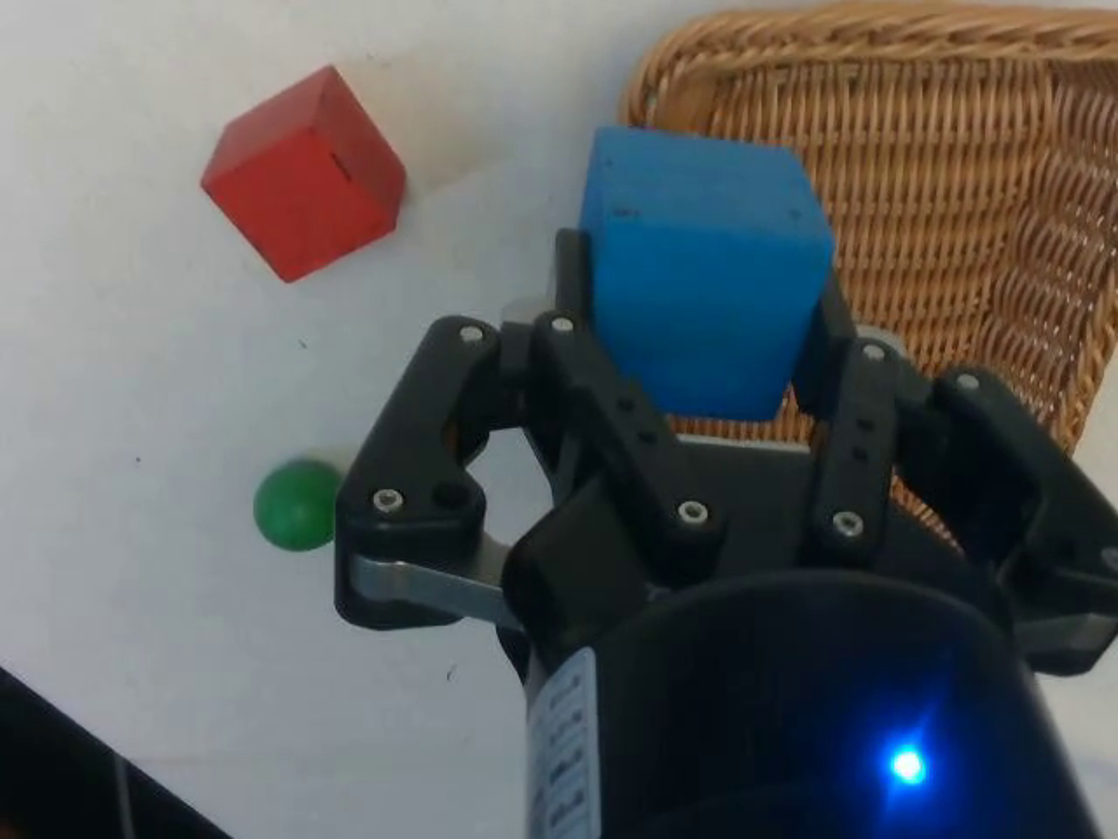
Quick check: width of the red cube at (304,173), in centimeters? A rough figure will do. Looks like 7 centimeters.
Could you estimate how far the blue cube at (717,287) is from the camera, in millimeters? Around 201 millimeters.
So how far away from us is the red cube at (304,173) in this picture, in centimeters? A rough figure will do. The camera is 37 centimeters from the red cube at (304,173).
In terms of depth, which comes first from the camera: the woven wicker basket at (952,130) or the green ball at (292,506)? It's the woven wicker basket.
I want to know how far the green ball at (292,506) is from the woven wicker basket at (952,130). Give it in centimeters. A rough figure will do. Looks like 32 centimeters.
